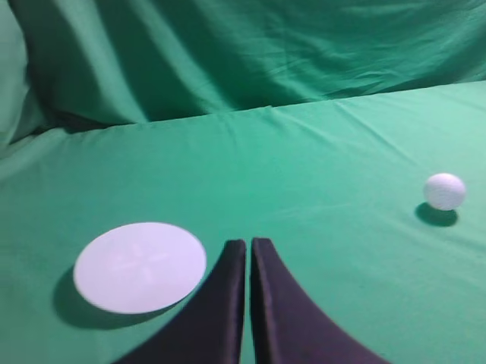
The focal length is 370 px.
To grasp the plate @ <140, 265>, what opening width is needed? (in centimeters) 11.9
What's the as-the-crow-flies distance from the ball @ <444, 190> to the plate @ <140, 265>? (in centimeters) 31.8
distance camera the ball @ <444, 190>
(in centimeters) 39.5
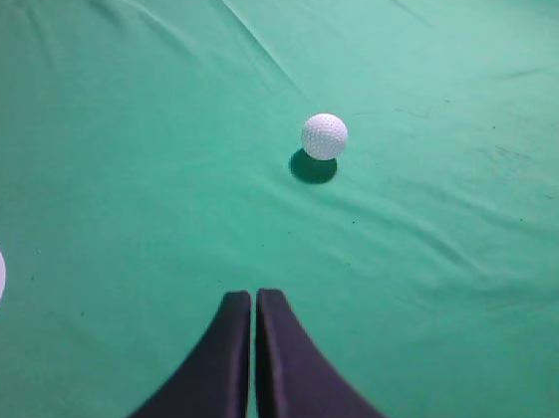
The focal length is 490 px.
To grasp the ball @ <324, 135>, what opening width is needed? (in centimeters) 3.9
What's the as-the-crow-flies distance from the ball @ <324, 135> to the tabletop @ <128, 125>? (in centimeters) 17.7
distance camera the tabletop @ <128, 125>
(in centimeters) 44.6
